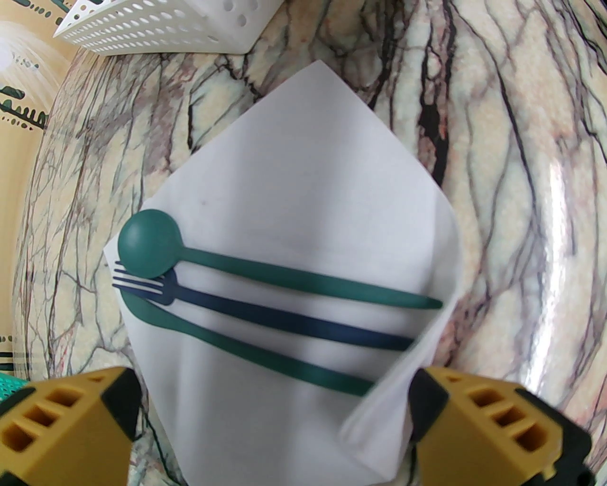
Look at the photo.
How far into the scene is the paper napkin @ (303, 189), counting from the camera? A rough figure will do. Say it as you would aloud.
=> fourteen centimetres
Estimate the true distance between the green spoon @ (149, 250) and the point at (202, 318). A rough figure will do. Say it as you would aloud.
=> five centimetres
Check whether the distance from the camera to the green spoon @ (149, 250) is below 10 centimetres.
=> no
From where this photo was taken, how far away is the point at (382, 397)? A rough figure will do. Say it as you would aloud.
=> eleven centimetres
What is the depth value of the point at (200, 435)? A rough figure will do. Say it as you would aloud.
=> fifteen centimetres
